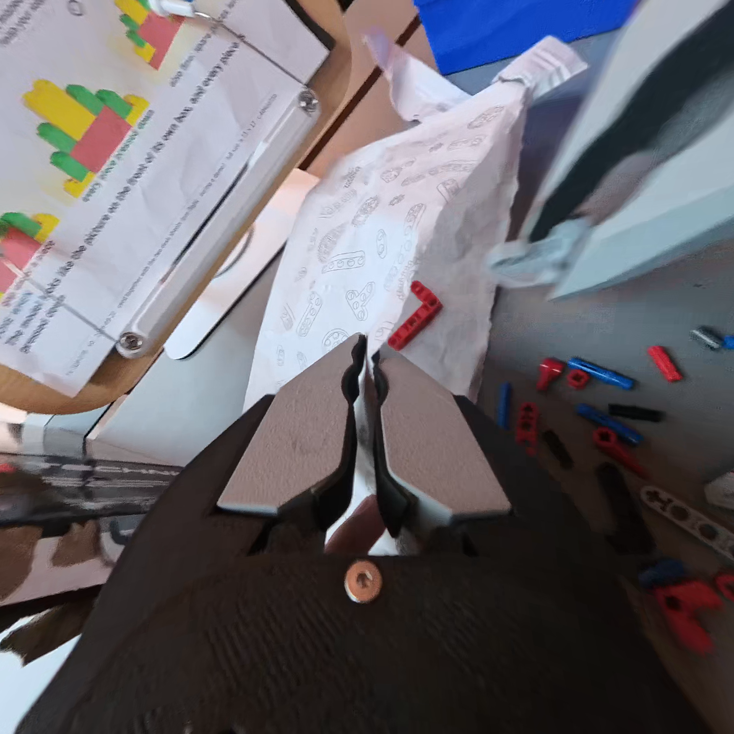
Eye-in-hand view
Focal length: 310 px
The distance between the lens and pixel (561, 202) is 4.4 inches.
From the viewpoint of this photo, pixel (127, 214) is 7.4 inches away.
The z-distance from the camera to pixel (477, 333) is 6.3 inches.
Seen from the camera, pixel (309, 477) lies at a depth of 2.8 inches.
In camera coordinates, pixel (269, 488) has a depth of 2.7 inches.
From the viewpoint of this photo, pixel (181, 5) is 6.7 inches away.
